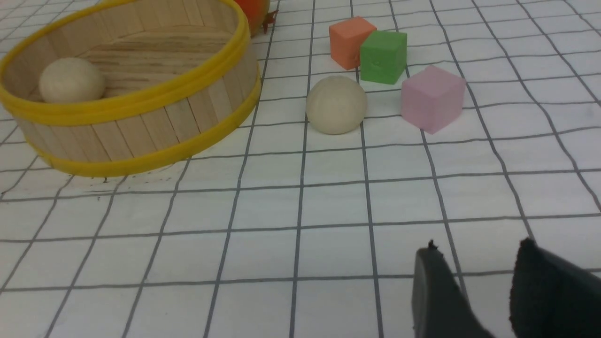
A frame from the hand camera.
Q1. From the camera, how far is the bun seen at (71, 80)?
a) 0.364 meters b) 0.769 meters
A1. a

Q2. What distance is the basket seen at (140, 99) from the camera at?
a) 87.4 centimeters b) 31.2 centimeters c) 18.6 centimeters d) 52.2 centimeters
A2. b

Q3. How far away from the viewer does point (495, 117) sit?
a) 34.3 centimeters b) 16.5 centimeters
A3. a

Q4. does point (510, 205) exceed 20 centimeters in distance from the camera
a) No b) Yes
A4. b

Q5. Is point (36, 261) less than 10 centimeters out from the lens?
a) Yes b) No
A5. b

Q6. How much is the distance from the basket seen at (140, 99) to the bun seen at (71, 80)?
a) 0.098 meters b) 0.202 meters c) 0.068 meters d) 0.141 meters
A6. a

